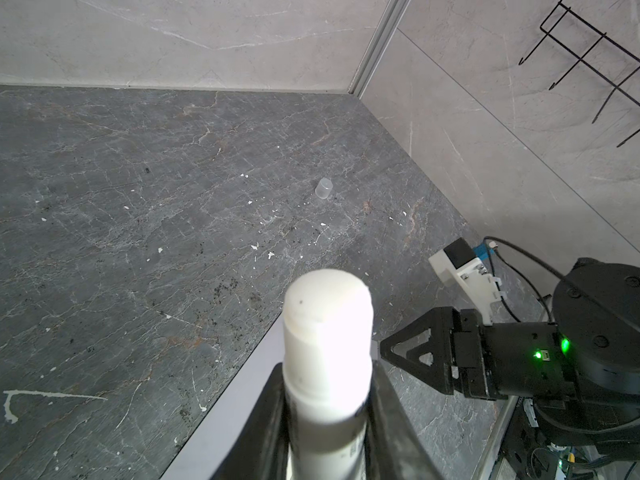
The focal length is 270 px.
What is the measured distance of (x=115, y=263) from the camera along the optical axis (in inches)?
11.88

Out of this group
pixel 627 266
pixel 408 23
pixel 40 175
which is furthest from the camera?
pixel 408 23

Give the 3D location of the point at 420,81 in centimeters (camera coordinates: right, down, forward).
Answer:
(26.8, -39.3, 68.3)

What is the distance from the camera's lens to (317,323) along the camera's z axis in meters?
0.062

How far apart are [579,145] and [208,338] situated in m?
0.714

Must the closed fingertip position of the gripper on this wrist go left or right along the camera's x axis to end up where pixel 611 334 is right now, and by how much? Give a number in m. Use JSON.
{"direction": "right", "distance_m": 0.161}

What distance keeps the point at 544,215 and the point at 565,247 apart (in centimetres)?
7.4

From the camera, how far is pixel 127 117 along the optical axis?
1.347ft

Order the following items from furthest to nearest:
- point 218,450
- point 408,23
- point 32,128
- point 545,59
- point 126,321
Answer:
point 408,23 > point 545,59 > point 32,128 > point 126,321 > point 218,450

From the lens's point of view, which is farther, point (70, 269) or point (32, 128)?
point (32, 128)

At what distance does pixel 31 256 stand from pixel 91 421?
16.4 cm

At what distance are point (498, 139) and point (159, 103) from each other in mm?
699

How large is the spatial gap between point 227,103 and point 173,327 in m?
0.410

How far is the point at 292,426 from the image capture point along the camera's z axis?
78 millimetres

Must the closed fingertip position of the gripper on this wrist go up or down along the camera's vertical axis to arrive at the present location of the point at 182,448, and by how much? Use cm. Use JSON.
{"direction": "down", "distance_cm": 12.4}

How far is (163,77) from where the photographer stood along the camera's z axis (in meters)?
0.485

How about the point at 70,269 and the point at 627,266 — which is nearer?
the point at 627,266

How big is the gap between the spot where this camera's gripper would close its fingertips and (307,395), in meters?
0.030

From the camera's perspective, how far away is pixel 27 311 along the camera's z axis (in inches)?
10.05

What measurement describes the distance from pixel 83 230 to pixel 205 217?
0.414 ft

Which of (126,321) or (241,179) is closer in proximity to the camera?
(126,321)

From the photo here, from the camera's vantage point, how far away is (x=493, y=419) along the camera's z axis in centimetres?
38.2

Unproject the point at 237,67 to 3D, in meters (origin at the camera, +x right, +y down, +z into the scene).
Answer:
(-0.172, -0.339, 0.554)

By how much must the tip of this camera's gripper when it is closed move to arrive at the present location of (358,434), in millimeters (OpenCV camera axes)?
(8, 4, -20)

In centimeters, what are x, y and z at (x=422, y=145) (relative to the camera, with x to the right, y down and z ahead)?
(28.9, -25.1, 73.2)

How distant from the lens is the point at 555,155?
531 millimetres

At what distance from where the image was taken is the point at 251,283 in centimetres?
35.1
